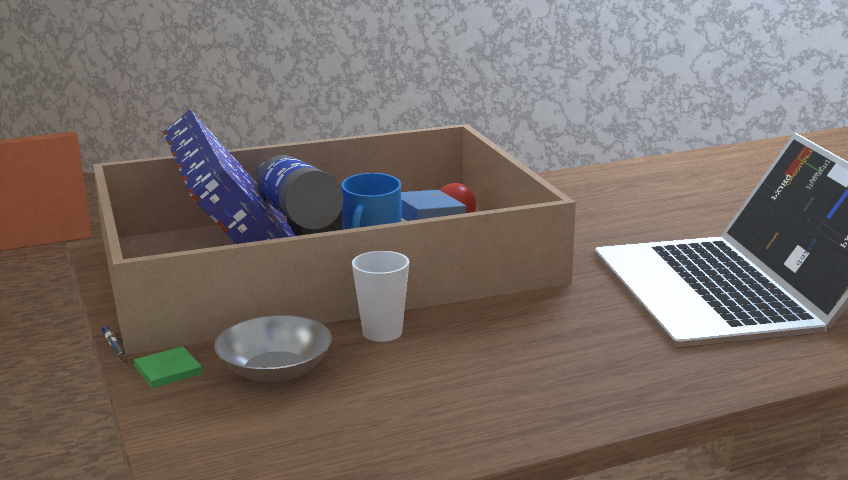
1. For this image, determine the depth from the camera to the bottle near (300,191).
Approximately 138 cm
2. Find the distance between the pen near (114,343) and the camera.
Approximately 132 cm
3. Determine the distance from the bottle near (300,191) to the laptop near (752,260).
Approximately 64 cm
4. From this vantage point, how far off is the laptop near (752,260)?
Approximately 152 cm
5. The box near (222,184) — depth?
Approximately 135 cm
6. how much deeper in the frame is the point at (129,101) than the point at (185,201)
Approximately 290 cm
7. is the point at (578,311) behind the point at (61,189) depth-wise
No
